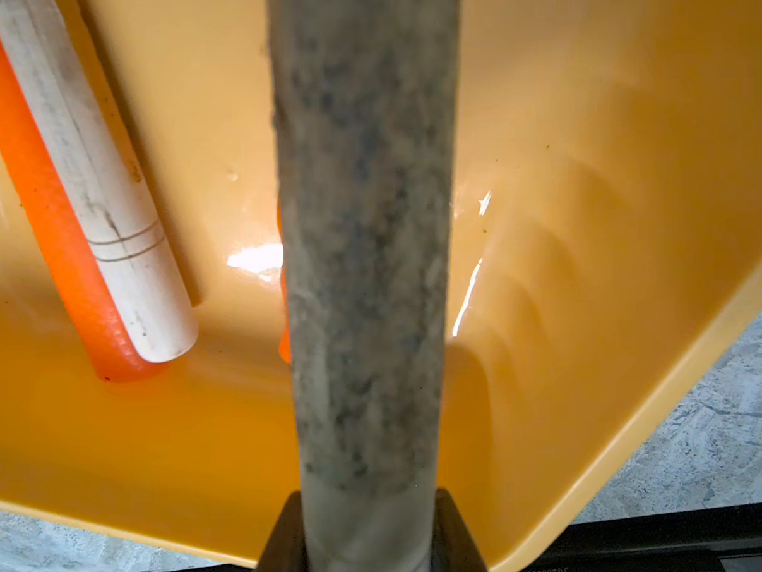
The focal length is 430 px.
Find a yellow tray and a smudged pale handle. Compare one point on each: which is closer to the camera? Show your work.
Yellow tray: pixel (620, 281), depth ≈ 10.6 cm
Smudged pale handle: pixel (98, 170), depth ≈ 13.2 cm
Comparison: 10.6 < 13.2
Closer to the camera: yellow tray
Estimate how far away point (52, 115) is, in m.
0.124
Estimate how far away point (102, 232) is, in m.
0.140
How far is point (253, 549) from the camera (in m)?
0.149
